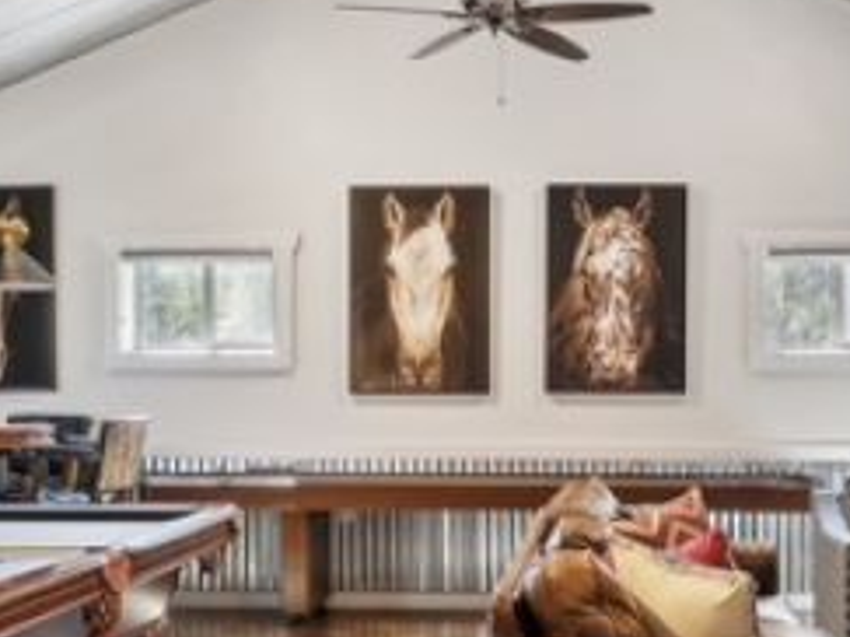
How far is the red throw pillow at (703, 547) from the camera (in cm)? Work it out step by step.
Endpoints: (671, 548), (732, 548)
Physical size: about 19.6 cm
Size in the image = 732 - 671 = 61 px
Focal length: about 1220 px
Distance = focal length * physical size / size in the image = 1220 * 19.6 / 61 = 392.0 cm
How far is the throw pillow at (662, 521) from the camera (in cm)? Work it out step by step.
Endpoints: (615, 532), (706, 502)
Physical size: about 33.0 cm
Size in the image = sqrt((706 - 615)^2 + (532 - 502)^2) = 96 px
Distance = focal length * physical size / size in the image = 1220 * 33.0 / 96 = 419.4 cm
